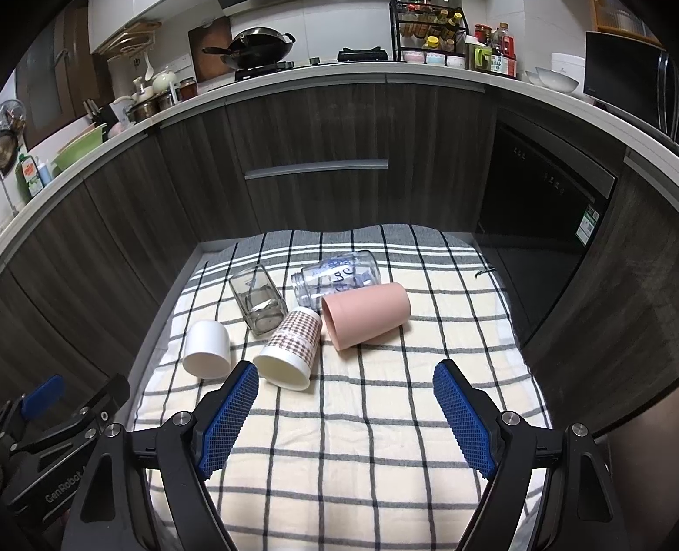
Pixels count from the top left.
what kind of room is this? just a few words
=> a kitchen
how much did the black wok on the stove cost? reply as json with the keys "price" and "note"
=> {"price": null, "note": "can't tell the price from the photo"}
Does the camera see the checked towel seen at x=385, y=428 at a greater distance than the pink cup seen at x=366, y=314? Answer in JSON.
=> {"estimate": false}
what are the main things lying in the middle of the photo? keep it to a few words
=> a few cups and clear glass containers
